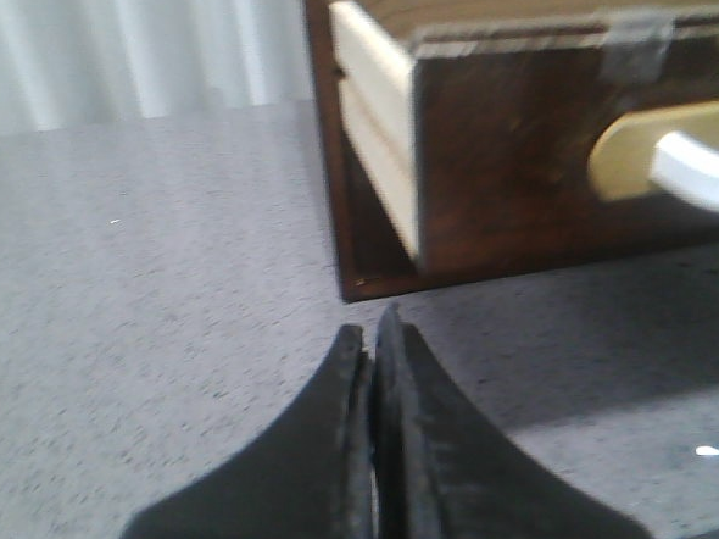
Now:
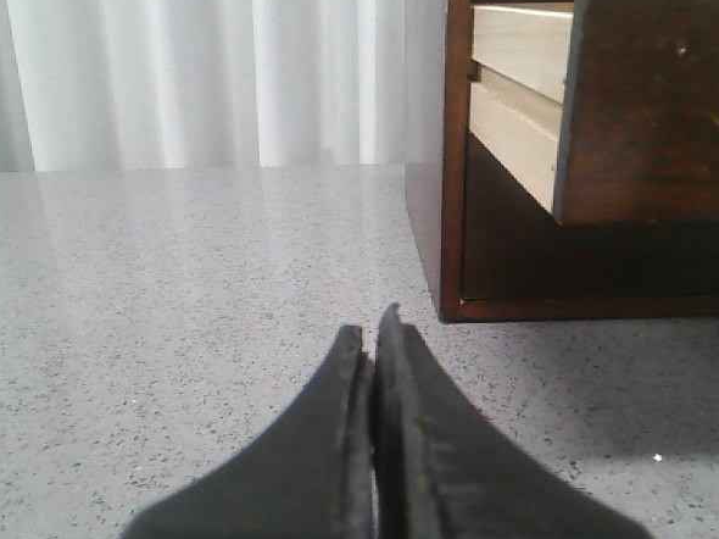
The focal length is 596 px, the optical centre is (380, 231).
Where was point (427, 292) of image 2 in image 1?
[329, 267]
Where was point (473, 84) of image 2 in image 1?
[340, 83]
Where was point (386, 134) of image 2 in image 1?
[276, 71]
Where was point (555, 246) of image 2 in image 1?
hidden
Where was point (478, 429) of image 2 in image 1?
on the gripper
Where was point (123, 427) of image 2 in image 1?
[36, 476]
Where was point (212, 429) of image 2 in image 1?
[126, 465]
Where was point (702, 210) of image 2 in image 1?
[548, 250]
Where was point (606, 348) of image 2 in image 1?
[494, 310]
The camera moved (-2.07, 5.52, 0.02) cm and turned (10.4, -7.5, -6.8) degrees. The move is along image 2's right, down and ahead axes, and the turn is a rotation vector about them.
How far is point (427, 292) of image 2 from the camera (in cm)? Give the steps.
Same point in image 1: (329, 267)
Lens distortion: small
With the camera's turn undone = (329, 267) rotated by (-10.4, 7.5, 6.8) degrees = (396, 376)
Parallax in y = 376 - 292 = 84 px
Pixels from centre = 376 - 231 = 145 px
Depth = (focal length * move down - pixels from centre * move ahead) / parallax = (596 * 5.52 - 145 * 0.02) / 84 = (3289.92 - 2.9) / 84 = 3287.02 / 84 = 39.1 cm
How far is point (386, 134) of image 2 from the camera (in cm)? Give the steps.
Same point in image 1: (276, 71)
Lens distortion: small
With the camera's turn undone = (276, 71) rotated by (-10.4, 7.5, 6.8) degrees = (370, 178)
Parallax in y = 178 - 134 = 44 px
Pixels from centre = 178 - 231 = -53 px
Depth = (focal length * move down - pixels from centre * move ahead) / parallax = (596 * 5.52 - (-53) * 0.02) / 44 = (3289.92 - (-1.06)) / 44 = 3290.98 / 44 = 74.8 cm
